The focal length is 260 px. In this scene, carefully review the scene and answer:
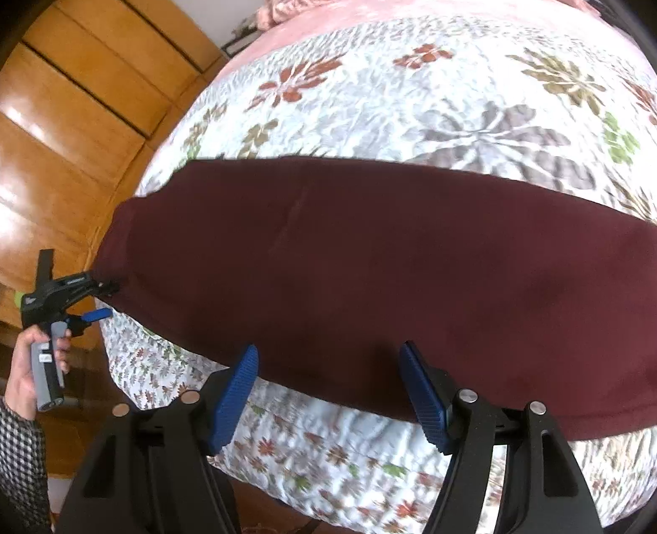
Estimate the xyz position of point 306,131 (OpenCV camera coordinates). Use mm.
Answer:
(-23, -144, 246)

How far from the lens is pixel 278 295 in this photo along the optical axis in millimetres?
171

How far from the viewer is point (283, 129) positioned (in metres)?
0.267

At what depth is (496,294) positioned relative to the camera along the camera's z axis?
12.0cm

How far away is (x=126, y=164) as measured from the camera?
1.174 metres

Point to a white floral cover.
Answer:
(412,96)

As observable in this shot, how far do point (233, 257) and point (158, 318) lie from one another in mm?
117

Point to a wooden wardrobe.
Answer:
[76, 117]

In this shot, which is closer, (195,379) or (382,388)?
(382,388)

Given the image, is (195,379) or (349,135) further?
(349,135)

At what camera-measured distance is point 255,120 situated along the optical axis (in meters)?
0.314

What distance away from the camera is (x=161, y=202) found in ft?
0.940

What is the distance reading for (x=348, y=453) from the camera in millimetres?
121

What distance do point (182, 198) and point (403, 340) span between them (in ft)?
0.931

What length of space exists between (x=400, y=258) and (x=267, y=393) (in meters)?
0.126

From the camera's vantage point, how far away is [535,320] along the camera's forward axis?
105 mm

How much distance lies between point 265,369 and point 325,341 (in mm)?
49

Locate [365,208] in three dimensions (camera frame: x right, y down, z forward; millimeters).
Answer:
(25, -40, 172)

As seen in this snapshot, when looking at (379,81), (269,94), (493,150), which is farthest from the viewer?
(269,94)
